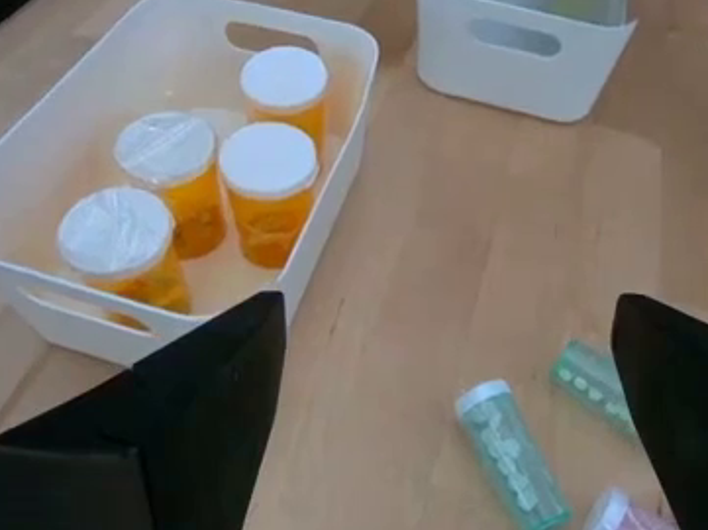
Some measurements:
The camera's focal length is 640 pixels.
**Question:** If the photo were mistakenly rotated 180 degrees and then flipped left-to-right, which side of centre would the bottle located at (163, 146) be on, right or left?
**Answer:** left

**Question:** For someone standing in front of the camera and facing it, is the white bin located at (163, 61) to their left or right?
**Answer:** right

